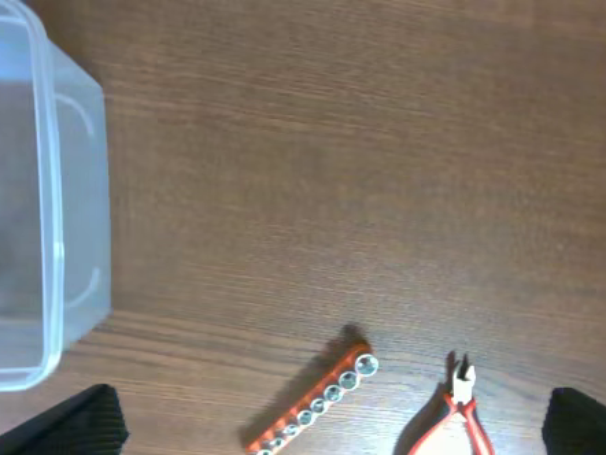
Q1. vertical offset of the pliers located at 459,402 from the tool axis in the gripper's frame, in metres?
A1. down 0.176 m

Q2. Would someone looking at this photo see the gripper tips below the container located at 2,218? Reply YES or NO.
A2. YES

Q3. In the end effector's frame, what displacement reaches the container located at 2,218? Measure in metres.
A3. left 0.224 m, then down 0.037 m, then forward 0.207 m

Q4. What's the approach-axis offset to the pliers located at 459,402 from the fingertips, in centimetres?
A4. 18.5 cm

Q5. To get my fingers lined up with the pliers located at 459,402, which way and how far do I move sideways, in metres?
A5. right 0.098 m

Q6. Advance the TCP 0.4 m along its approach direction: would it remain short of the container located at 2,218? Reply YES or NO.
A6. NO

